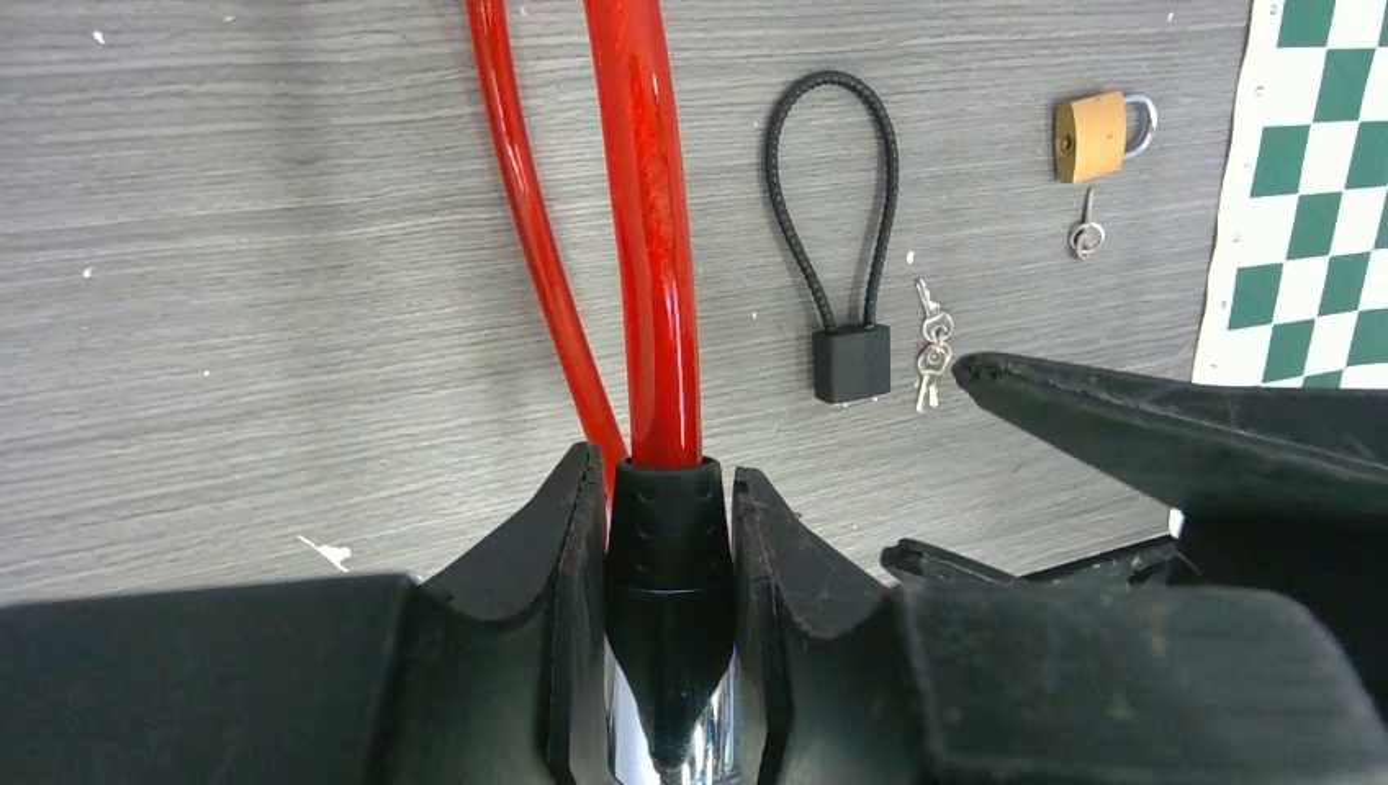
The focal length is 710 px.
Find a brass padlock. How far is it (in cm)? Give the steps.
Position in the image: (1095, 146)
Edge pixels: (1095, 97), (1113, 170)
Size in the image = √((1113 − 1095)² + (170 − 97)²) = 75 px
True size ≈ 3.5 cm
Distance from the camera = focal length × true size ÷ size in the image = 710 × 3.5 ÷ 75 = 33.1 cm
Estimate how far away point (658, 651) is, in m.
0.118
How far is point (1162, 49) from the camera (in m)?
0.340
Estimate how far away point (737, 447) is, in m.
0.325
